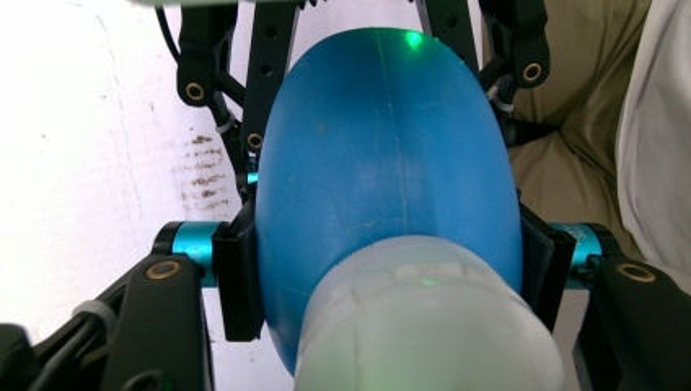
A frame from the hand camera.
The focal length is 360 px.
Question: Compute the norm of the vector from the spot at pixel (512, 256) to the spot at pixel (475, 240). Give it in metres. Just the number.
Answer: 0.014

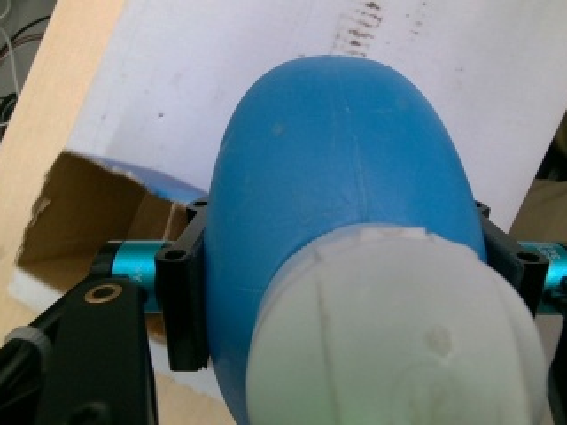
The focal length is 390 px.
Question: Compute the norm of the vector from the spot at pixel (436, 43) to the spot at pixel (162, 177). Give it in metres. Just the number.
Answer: 0.322

